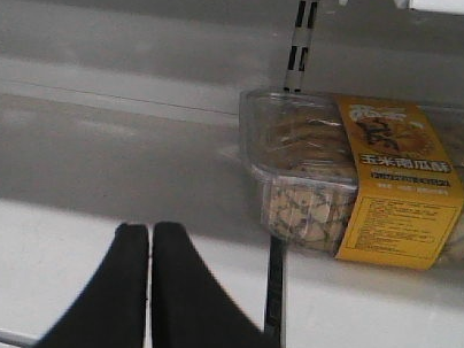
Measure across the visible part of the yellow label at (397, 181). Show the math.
Actual size ≈ 7.6 cm
Opposite edges: (358, 182), (459, 181)
Size in the image = √((459 - 358)² + (182 - 181)²) = 101 px
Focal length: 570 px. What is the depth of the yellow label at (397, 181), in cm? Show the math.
Distance = focal length × actual size / size in the image = 570 × 7.6 / 101 = 42.9 cm
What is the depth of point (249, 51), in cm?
61.4
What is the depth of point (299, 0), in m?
0.577
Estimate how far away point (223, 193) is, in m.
0.538
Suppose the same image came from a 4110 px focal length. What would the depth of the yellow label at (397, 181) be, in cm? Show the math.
Distance = focal length × actual size / size in the image = 4110 × 7.6 / 101 = 309.3 cm
